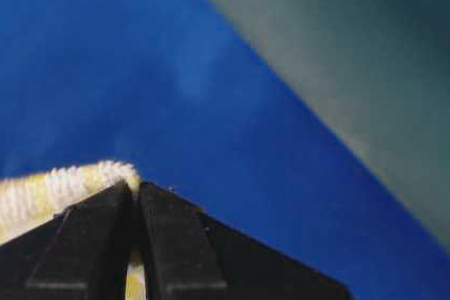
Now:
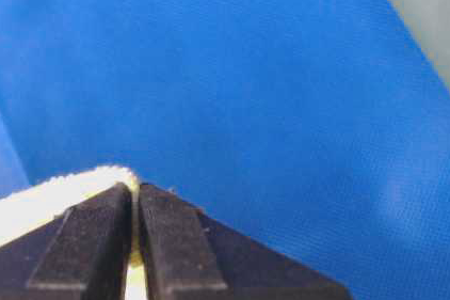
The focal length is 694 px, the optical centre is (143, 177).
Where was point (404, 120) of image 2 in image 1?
[186, 27]
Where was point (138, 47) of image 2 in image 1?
[5, 13]
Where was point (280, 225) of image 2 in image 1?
[110, 104]
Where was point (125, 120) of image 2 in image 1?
[0, 58]
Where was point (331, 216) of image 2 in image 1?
[143, 93]
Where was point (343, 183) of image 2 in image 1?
[150, 72]
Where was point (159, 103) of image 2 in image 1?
[22, 44]
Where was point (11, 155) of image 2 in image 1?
out of view
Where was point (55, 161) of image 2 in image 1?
out of view
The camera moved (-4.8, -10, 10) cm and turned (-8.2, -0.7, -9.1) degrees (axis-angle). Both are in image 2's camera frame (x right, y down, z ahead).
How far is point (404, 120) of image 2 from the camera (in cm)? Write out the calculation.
Same point in image 1: (186, 27)
Lens distortion: small
Corrected for the turn = (186, 27) rotated by (8.2, 0.7, 9.1) degrees = (229, -71)
Parallax in y = -71 - 120 = -191 px
Pixels from centre = -71 - 177 = -248 px
Depth = (focal length * move down - pixels from centre * move ahead) / parallax = (694 * (-10) - (-248) * 10) / (-191) = (-6940 - (-2480)) / (-191) = -4460 / (-191) = 23.4 cm
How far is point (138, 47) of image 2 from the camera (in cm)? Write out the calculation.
Same point in image 1: (5, 13)
Lens distortion: small
Corrected for the turn = (5, 13) rotated by (8.2, 0.7, 9.1) degrees = (44, -116)
Parallax in y = -116 - 47 = -163 px
Pixels from centre = -116 - 177 = -293 px
Depth = (focal length * move down - pixels from centre * move ahead) / parallax = (694 * (-10) - (-293) * 10) / (-163) = (-6940 - (-2930)) / (-163) = -4010 / (-163) = 24.6 cm
